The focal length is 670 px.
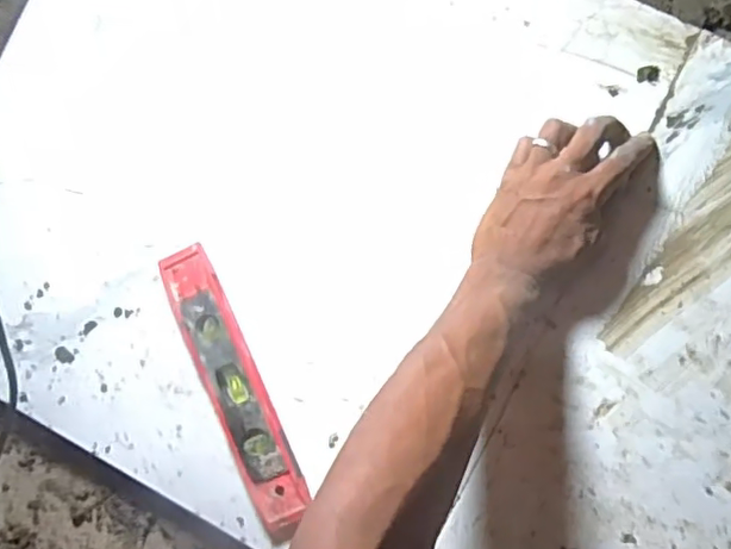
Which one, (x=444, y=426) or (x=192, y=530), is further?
(x=192, y=530)

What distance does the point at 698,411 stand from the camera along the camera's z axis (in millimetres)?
455

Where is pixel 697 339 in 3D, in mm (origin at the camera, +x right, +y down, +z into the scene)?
(239, 48, 459)

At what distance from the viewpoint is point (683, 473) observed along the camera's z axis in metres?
0.45

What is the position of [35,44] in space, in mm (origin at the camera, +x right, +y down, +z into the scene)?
(-268, -187, 596)

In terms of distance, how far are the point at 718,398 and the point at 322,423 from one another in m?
0.29

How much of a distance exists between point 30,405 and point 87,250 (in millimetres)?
135

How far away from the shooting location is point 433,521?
1.106ft

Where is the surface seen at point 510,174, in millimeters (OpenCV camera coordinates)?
(106, -70, 477)

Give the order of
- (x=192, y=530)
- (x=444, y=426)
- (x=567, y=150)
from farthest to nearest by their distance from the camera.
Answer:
(x=192, y=530)
(x=567, y=150)
(x=444, y=426)

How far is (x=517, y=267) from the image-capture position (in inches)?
17.73

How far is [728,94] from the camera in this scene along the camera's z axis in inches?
18.51

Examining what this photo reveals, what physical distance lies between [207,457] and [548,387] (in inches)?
10.61

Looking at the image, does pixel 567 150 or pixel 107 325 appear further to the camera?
pixel 107 325

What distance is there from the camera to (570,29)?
0.50m

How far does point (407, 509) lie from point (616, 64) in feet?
1.19

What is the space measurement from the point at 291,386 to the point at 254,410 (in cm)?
3.2

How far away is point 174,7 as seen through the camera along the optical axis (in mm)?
574

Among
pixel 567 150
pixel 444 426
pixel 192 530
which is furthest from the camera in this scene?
pixel 192 530

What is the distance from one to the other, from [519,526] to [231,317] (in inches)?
10.60

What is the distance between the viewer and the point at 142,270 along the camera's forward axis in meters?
0.56

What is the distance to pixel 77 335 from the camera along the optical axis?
1.841 ft

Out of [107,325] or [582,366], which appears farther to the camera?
[107,325]
